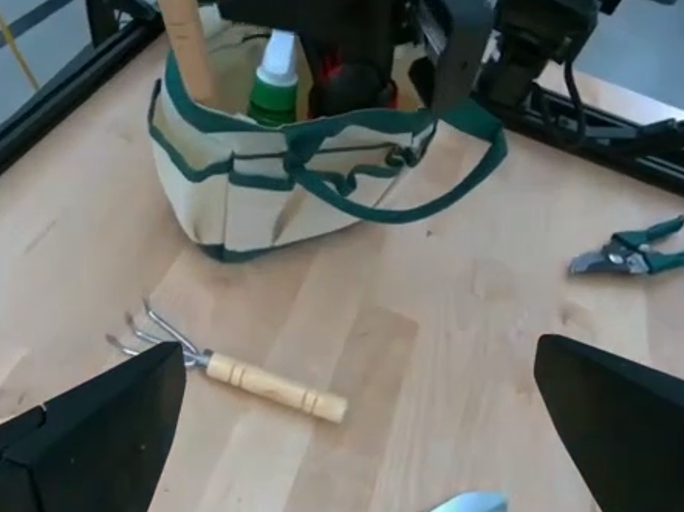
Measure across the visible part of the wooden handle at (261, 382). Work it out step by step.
True size ≈ 9.2 cm
Edge pixels: (208, 363), (343, 412)
Apparent size = √((343 - 208)² + (412 - 363)²) = 144 px
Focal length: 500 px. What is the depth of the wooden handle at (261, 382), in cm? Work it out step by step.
Distance = focal length × true size / apparent size = 500 × 9.2 / 144 = 31.9 cm
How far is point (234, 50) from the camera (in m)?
0.35
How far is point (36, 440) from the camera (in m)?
0.06
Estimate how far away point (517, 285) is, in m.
0.42
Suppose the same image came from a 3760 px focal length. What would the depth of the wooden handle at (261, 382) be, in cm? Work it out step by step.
Distance = focal length × true size / apparent size = 3760 × 9.2 / 144 = 240.2 cm
